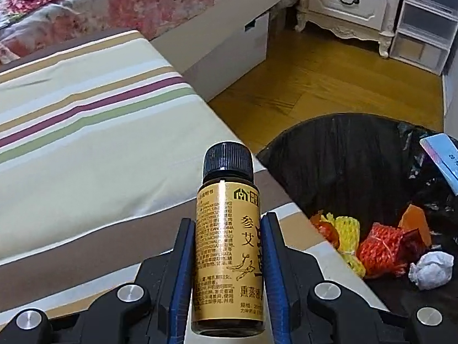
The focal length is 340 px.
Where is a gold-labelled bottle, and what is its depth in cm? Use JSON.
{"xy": [227, 259], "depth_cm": 10.0}
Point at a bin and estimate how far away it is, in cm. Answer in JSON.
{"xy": [339, 155], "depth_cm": 36.7}
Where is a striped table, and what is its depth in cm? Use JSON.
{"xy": [46, 160], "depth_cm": 21.9}
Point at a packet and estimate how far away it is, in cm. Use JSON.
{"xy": [452, 162], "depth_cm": 16.0}
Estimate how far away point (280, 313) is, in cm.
7.5
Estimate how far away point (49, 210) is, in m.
0.188
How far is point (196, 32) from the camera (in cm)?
99.8
